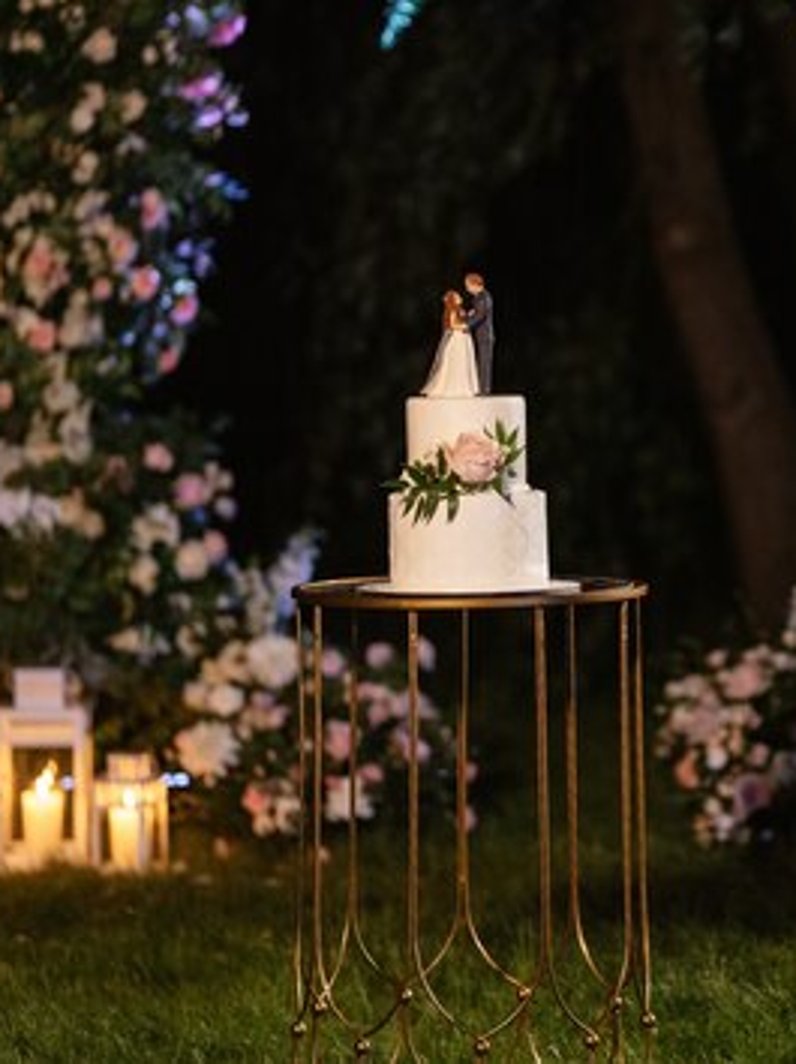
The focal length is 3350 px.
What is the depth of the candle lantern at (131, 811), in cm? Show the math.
Endpoints: (129, 752), (132, 871)
True size ≈ 28.8 cm
Size in pixels = √((132 - 129)² + (871 - 752)²) = 119 px
Distance from the camera = focal length × true size / size in pixels = 3350 × 28.8 / 119 = 810.8 cm
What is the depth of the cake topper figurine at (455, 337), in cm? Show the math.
Endpoints: (452, 290), (452, 397)
True size ≈ 18.2 cm
Size in pixels = 397 - 290 = 107 px
Distance from the camera = focal length × true size / size in pixels = 3350 × 18.2 / 107 = 569.8 cm
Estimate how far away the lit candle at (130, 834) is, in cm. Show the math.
Endpoints: (126, 787), (129, 870)
True size ≈ 20.0 cm
Size in pixels = √((129 - 126)² + (870 - 787)²) = 83 px
Distance from the camera = focal length × true size / size in pixels = 3350 × 20.0 / 83 = 807.2 cm
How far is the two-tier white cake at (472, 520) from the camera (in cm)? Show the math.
Endpoints: (468, 397), (468, 594)
True size ≈ 32.6 cm
Size in pixels = 594 - 397 = 197 px
Distance from the camera = focal length × true size / size in pixels = 3350 × 32.6 / 197 = 554.4 cm
